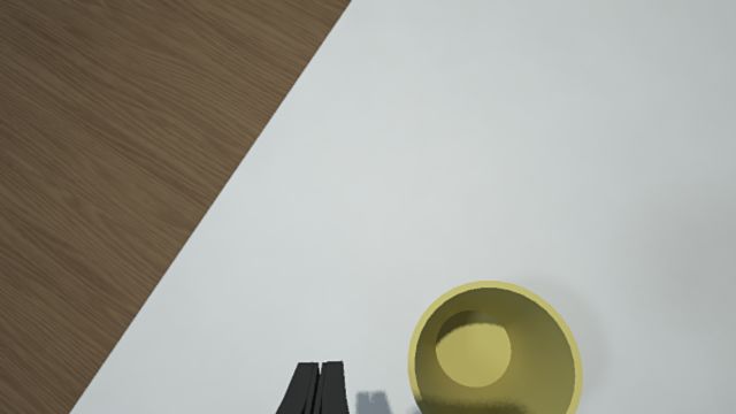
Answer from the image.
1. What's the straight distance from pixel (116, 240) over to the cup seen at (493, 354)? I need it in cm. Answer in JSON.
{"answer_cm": 119.0}
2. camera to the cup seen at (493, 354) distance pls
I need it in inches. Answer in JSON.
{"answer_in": 10.2}
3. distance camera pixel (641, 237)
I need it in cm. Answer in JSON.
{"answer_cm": 26.5}
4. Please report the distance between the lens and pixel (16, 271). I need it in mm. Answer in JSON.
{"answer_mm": 1201}
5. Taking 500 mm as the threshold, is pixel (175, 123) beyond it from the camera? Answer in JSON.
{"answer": true}
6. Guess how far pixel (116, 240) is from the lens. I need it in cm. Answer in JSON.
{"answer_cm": 118.3}
